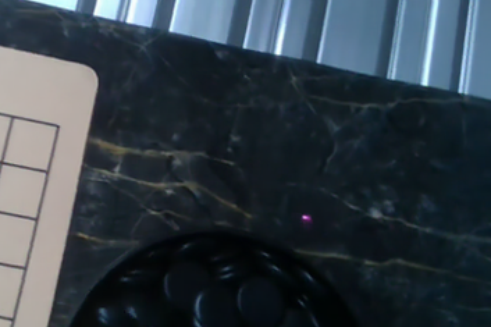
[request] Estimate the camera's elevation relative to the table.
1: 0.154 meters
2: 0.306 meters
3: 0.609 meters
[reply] 2
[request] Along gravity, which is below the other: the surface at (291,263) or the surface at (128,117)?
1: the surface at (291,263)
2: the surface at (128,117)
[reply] 2
